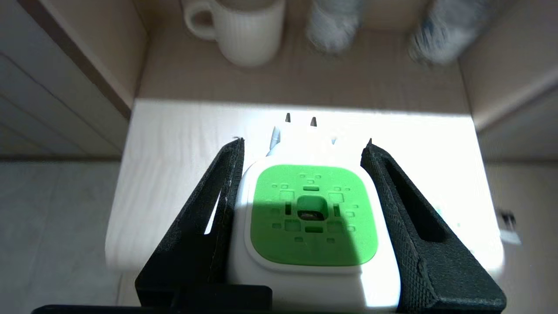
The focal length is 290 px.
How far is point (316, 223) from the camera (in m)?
0.08
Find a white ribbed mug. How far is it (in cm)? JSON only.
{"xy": [245, 29], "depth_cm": 34.5}
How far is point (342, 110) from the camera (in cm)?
39.2
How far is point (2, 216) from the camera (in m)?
1.05
